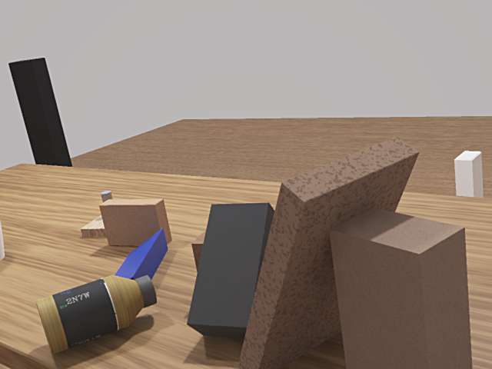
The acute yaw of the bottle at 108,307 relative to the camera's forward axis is 66 deg.
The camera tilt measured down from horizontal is 17 deg.
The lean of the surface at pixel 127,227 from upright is 0 deg.
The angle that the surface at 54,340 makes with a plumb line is 8 deg.
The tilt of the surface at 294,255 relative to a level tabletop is 62 deg.
